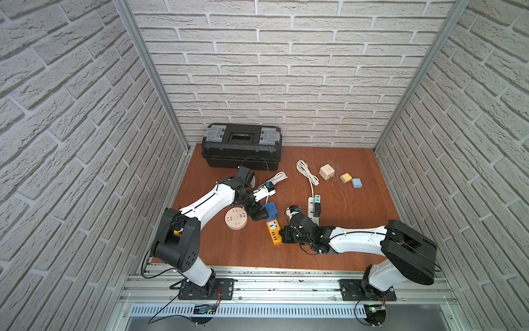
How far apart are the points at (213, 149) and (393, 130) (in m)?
0.986
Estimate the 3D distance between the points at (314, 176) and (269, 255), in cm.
45.4
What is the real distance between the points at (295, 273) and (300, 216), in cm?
29.8
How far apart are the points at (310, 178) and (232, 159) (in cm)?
42.2
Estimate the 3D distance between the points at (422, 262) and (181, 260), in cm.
53.8
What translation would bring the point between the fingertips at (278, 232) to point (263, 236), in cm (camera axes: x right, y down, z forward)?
-6.9, 2.5, 2.7
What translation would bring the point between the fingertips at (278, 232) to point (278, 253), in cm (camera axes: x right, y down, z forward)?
-0.4, 8.1, -1.5
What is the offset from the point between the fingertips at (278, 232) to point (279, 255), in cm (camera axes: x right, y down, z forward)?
0.3, 8.6, -2.2
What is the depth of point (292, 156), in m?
1.200
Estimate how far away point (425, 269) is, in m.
0.436
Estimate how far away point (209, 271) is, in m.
0.651
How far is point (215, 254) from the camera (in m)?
0.842
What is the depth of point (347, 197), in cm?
101.8
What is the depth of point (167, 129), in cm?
106.2
